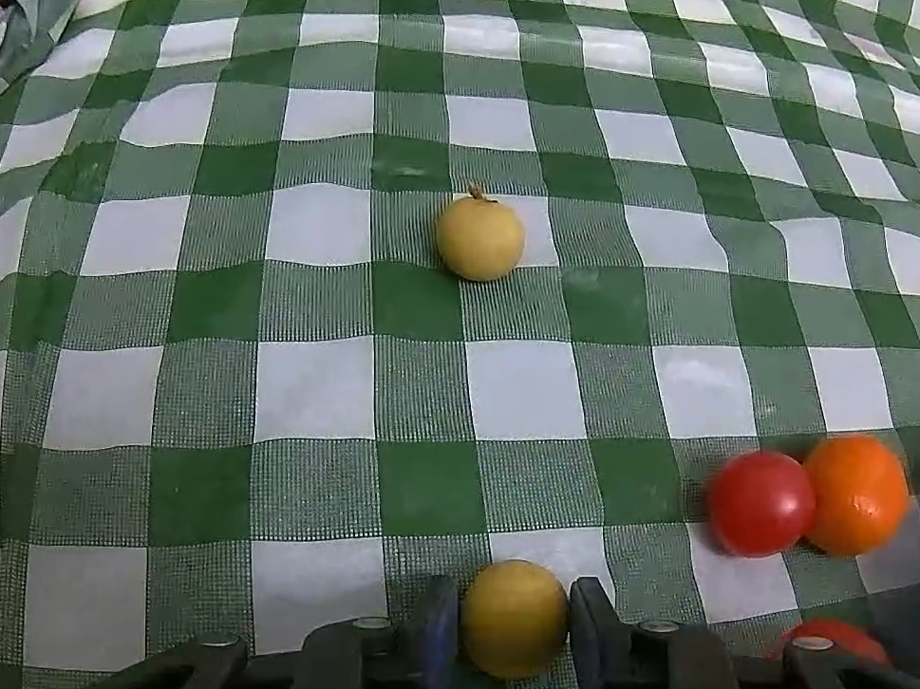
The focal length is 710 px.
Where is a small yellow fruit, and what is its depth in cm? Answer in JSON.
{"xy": [514, 605], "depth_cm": 13.8}
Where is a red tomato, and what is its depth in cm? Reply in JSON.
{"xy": [761, 498], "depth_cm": 18.9}
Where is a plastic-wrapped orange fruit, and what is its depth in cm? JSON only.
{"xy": [861, 490], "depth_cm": 19.3}
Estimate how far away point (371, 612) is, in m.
0.167
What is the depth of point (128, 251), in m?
0.192
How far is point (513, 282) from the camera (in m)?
0.220
